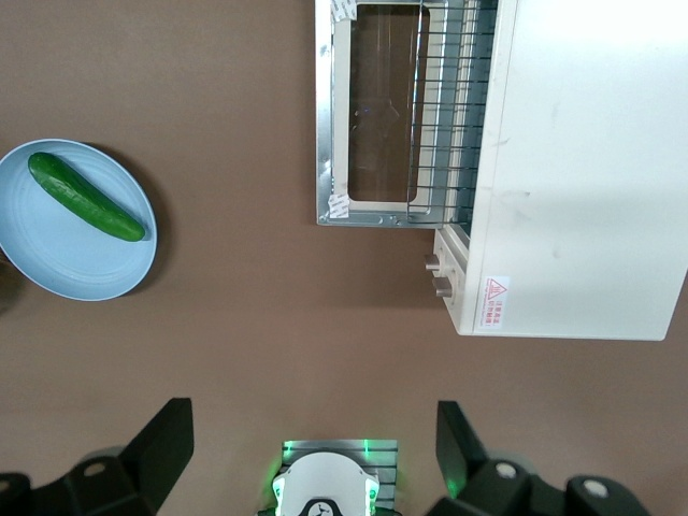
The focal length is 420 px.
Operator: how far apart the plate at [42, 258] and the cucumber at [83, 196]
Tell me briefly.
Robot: They're about 14.2 cm apart.
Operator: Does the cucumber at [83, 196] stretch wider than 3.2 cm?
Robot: yes
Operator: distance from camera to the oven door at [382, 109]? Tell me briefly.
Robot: About 52.8 cm from the camera.
